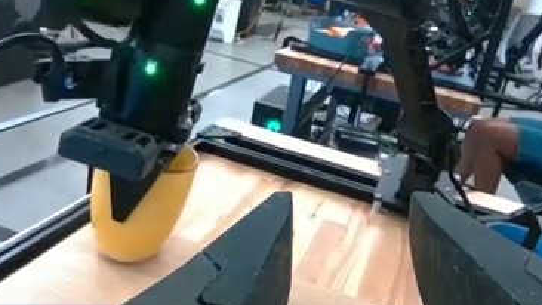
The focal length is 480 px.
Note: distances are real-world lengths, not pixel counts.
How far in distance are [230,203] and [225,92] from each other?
319.5 cm

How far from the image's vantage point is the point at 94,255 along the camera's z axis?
468mm

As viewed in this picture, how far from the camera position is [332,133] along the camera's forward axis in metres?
2.625

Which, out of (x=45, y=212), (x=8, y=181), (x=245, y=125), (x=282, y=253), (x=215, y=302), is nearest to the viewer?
(x=215, y=302)

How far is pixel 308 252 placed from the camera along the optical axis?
24.12 inches

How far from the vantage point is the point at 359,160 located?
912mm

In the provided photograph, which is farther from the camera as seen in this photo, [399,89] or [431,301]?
[399,89]

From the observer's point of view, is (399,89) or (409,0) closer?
(409,0)

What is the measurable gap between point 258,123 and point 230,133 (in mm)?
1603

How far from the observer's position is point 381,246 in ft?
2.150

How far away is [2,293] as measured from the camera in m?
0.406

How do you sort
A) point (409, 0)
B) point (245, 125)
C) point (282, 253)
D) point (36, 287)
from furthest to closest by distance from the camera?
point (245, 125)
point (409, 0)
point (36, 287)
point (282, 253)

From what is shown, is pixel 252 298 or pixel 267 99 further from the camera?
pixel 267 99

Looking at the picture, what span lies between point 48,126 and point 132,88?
288.1 centimetres

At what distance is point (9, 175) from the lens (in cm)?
240.2

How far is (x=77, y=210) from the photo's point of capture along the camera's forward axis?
578 mm

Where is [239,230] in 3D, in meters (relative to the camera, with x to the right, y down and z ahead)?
(-0.005, 0.013, 0.085)

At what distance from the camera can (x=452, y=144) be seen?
0.691m

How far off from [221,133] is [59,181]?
180.1 cm

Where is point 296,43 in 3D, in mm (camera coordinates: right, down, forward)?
(109, -443, 1934)

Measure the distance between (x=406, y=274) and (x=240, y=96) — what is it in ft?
10.823

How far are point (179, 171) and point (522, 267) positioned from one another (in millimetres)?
383

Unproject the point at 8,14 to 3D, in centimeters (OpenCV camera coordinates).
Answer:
(-168.9, -89.9, 320.7)
